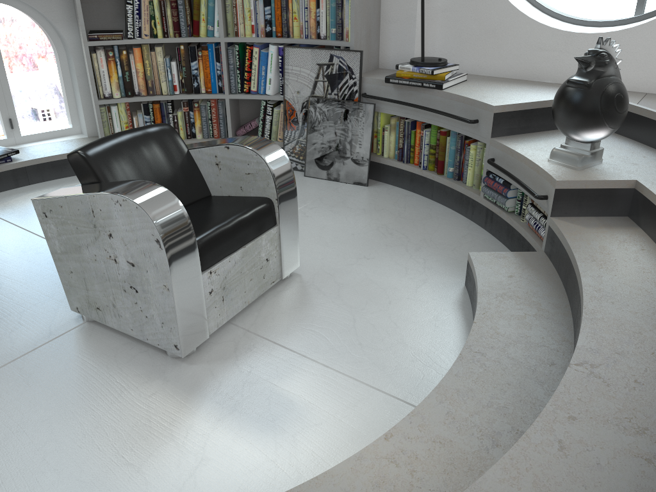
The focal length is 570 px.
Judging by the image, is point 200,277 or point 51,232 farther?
point 51,232

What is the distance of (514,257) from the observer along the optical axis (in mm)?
2554

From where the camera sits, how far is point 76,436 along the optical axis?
1836 mm

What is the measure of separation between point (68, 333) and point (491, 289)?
175 cm

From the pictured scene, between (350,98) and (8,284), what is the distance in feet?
7.50

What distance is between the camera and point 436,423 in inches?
64.7

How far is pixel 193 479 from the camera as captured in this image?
66.2 inches

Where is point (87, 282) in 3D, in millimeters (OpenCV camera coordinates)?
(-966, 214, 2281)

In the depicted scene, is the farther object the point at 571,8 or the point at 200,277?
the point at 571,8

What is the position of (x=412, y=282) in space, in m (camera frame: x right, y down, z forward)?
(0.40, 0.25, 2.70)

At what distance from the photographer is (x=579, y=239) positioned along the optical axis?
2.32 m

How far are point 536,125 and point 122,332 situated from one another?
2.35 metres

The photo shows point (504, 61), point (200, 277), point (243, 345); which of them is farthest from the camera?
point (504, 61)

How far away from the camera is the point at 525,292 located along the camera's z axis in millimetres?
2286

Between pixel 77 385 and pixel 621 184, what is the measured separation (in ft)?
7.69

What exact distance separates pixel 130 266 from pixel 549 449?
1506 millimetres

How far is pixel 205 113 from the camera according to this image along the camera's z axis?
4.20 m

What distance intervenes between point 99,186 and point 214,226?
0.45 metres

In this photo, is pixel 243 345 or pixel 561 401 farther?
pixel 243 345

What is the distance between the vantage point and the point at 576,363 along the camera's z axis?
1615mm

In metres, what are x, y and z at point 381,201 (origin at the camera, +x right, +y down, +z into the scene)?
(0.34, -0.17, 3.60)

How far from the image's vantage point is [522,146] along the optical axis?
2900 millimetres

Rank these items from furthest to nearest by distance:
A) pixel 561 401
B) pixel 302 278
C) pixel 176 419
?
pixel 302 278, pixel 176 419, pixel 561 401
